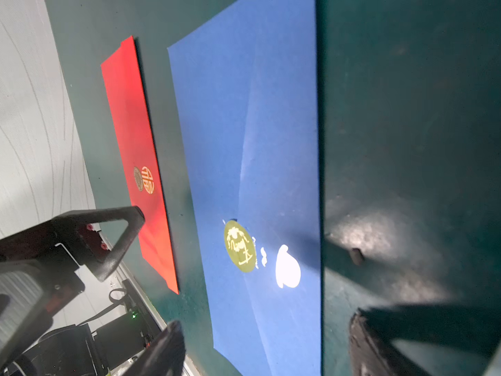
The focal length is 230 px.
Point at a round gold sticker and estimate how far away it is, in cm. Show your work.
Position in the image: (239, 243)
Endpoints: (230, 220), (249, 271)
Span in the image = sqrt((249 - 230)^2 + (271 - 220)^2) = 54 px
Actual span: about 3.1 cm
Depth = focal length * actual span / span in the image = 230 * 3.1 / 54 = 13.2 cm
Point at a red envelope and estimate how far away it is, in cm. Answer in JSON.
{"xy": [124, 87], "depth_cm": 21.9}
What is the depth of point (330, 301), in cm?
10.2
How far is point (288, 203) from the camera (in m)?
0.10
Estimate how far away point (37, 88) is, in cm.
42.5
